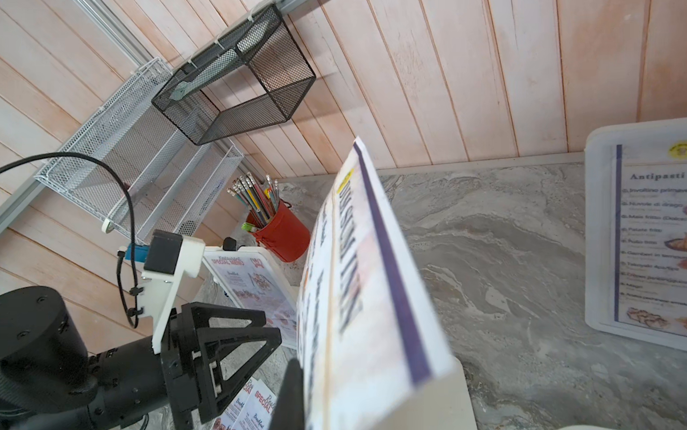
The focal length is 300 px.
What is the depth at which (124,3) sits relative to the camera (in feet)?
1.985

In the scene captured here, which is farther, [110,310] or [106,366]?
[110,310]

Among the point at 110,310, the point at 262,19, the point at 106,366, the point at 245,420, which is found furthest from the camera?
the point at 110,310

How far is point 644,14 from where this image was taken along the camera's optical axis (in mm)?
364

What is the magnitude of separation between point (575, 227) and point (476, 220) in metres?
0.119

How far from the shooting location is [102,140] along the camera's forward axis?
1.864 ft

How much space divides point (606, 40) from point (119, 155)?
867 millimetres

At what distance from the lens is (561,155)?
50.2 centimetres

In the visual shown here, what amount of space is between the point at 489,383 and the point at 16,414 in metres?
0.446

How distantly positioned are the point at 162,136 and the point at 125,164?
0.107m

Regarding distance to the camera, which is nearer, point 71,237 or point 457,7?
point 457,7

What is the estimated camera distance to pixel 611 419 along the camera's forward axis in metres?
0.330

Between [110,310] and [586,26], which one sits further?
[110,310]

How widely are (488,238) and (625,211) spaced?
20.5 centimetres

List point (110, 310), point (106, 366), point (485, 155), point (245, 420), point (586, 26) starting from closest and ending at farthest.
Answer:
point (106, 366) → point (586, 26) → point (245, 420) → point (485, 155) → point (110, 310)

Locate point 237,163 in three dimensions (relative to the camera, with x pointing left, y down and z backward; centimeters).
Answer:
(30.2, -13.7, -81.2)

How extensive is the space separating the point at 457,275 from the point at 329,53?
1.350 feet

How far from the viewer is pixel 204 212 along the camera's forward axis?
742 millimetres

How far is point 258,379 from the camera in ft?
1.800

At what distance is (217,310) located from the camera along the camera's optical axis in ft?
0.971

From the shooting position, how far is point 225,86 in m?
0.695

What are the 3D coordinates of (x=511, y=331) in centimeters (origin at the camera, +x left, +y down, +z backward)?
(-20.4, 13.3, -40.7)

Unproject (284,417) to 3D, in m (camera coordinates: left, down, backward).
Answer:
(0.014, 0.043, -0.070)
